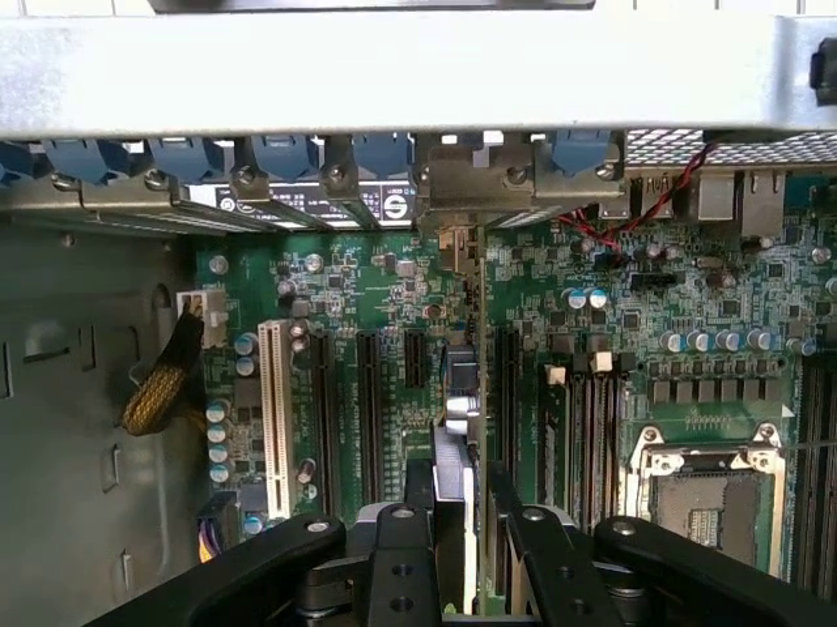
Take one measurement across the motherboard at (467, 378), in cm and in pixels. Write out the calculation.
Real size ≈ 28.3 cm
Endpoints: (204, 378), (827, 378)
Apparent size = 827 − 204 = 623 px
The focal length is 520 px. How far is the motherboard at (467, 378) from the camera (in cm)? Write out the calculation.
Depth = focal length × real size / apparent size = 520 × 28.3 / 623 = 23.6 cm
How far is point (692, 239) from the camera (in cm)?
22.8
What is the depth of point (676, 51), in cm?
7.4
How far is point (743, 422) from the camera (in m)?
0.238
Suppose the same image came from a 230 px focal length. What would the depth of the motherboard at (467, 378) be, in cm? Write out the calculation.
Depth = focal length × real size / apparent size = 230 × 28.3 / 623 = 10.4 cm
